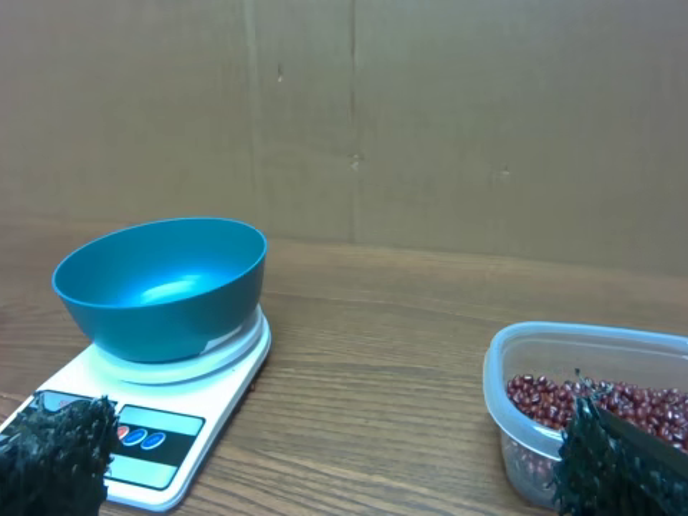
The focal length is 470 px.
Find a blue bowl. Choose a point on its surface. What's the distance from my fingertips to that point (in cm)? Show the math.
Where the fingertips would meet: at (342, 426), depth: about 9.5 cm
Blue bowl: at (156, 287), depth: about 45.0 cm
Ahead = object depth - fingertip depth = 45.0 - 9.5 = 35.5 cm
Right of the fingertips: about -18.0 cm
Down from the fingertips: about -0.4 cm
Straight-line distance = sqrt(ahead^2 + right^2 + down^2) = sqrt(35.5^2 + (-18.0)^2 + (-0.4)^2) = 39.8 cm
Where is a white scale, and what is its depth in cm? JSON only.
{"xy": [177, 399], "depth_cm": 34.1}
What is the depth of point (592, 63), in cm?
49.9
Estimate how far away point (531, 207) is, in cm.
57.4
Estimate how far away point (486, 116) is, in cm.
54.9
